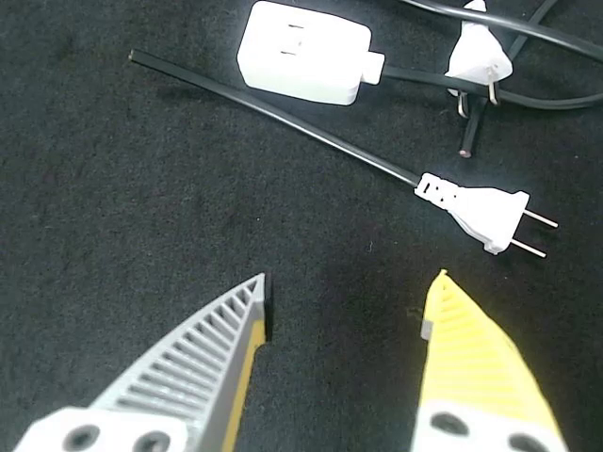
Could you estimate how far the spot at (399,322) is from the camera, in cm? Estimated at 16.6 cm.
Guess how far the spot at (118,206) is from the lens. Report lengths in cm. Around 18.1 cm.
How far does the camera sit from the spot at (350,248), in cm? Somewhere near 17.2 cm.
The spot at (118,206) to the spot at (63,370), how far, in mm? Somewhere around 68 mm.
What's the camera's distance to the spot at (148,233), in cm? Around 17.8 cm.
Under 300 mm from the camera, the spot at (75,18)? yes
